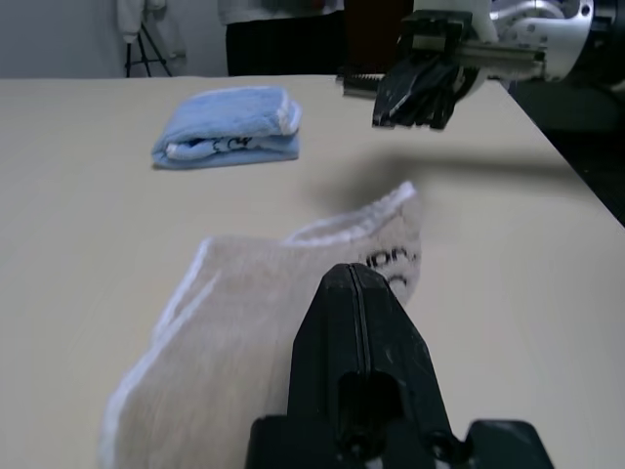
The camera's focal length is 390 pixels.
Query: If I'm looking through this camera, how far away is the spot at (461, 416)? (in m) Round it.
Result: 0.19m
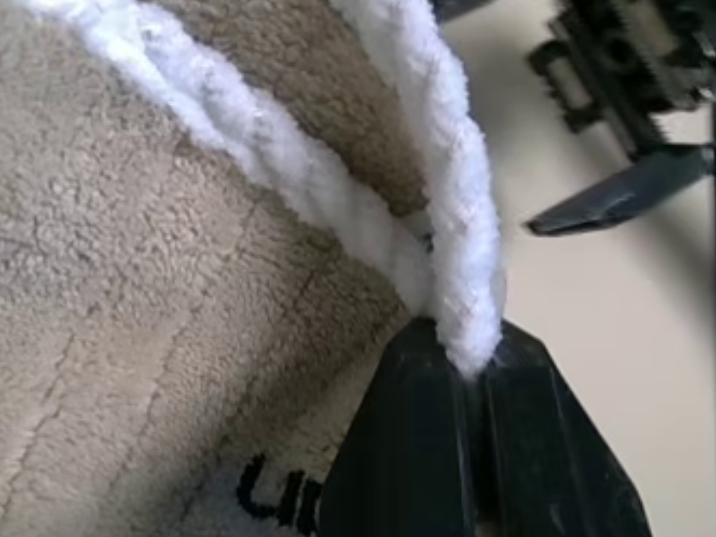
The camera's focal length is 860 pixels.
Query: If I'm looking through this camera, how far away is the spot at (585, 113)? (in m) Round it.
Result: 0.30m
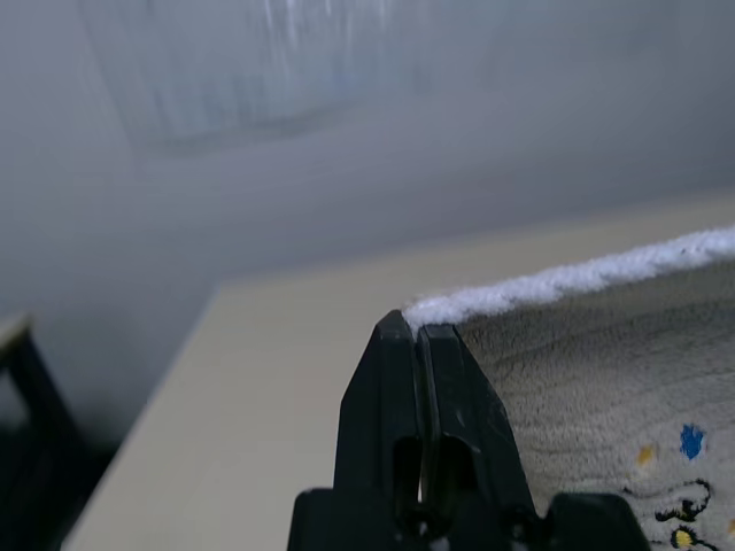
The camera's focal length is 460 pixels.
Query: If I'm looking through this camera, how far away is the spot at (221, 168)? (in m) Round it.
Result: 1.04m
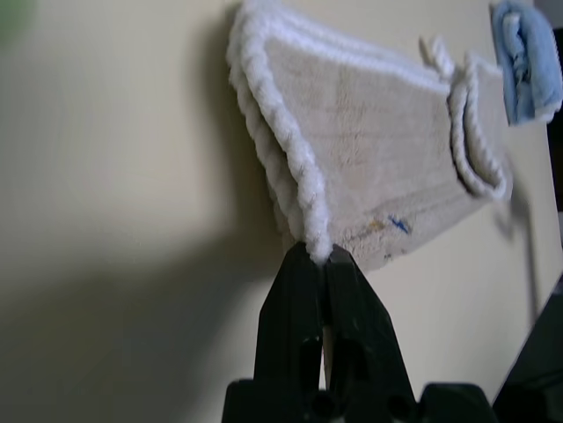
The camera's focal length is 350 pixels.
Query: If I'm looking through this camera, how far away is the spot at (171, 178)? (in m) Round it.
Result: 0.13m
